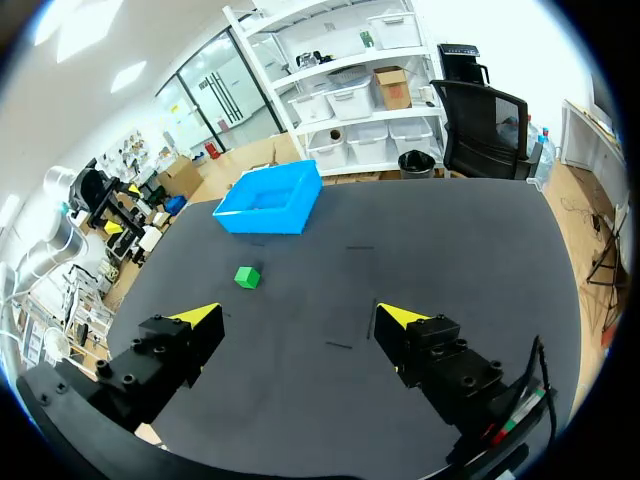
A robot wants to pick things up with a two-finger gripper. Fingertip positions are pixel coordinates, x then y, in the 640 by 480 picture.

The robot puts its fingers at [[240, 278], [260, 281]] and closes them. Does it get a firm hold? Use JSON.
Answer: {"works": true}

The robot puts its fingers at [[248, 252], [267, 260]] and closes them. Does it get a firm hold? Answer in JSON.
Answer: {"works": false, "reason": "misses"}

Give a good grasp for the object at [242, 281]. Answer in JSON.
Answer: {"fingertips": [[243, 290], [256, 268]]}

